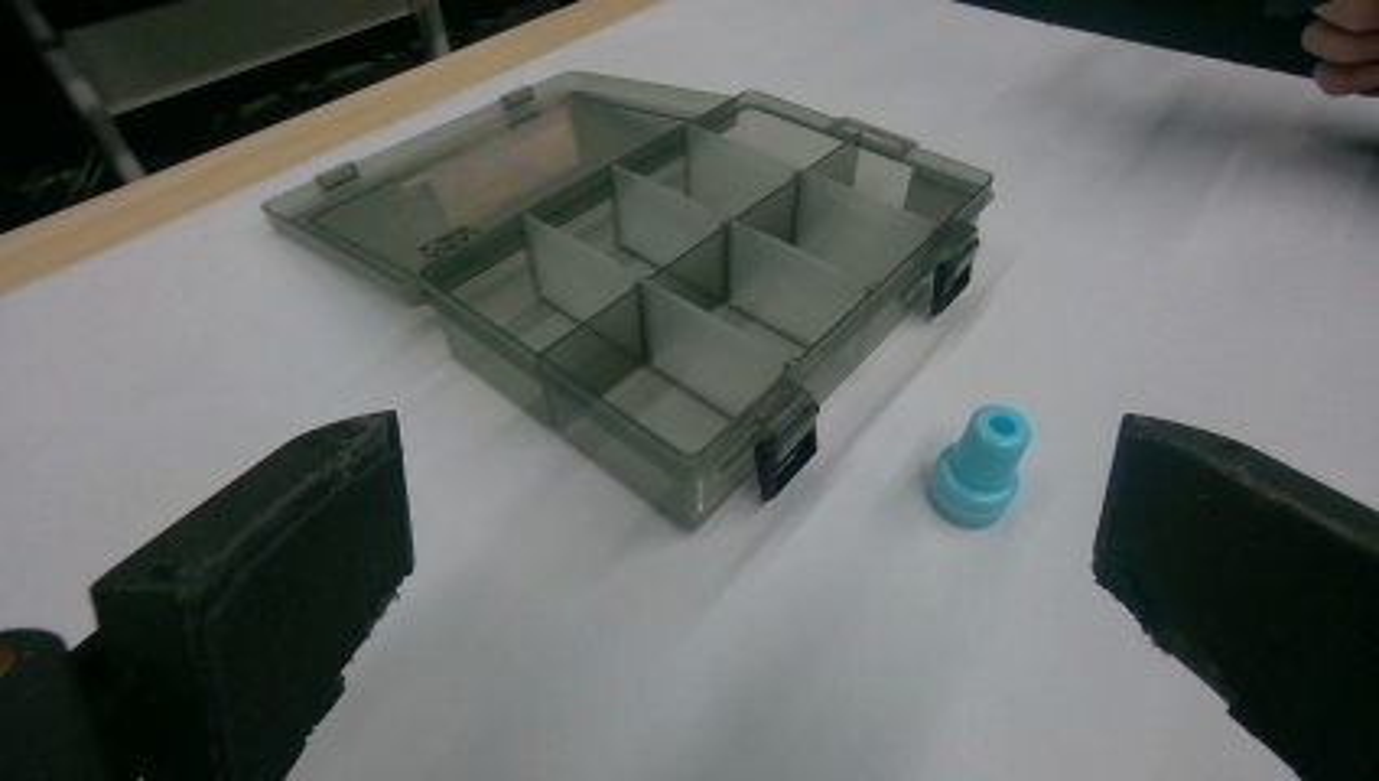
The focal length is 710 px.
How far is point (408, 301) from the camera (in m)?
0.279
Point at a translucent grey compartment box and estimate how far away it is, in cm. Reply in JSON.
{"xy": [733, 301], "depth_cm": 29.3}
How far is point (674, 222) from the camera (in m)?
0.293
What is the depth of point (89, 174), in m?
1.361
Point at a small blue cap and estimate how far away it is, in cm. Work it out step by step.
Location: (974, 479)
Edge pixels: (954, 522), (1011, 408)
Apparent size = sqrt((1011 - 954)^2 + (522 - 408)^2) = 127 px
Physical size: about 4.1 cm
Distance from the camera = focal length * physical size / apparent size = 710 * 4.1 / 127 = 22.9 cm
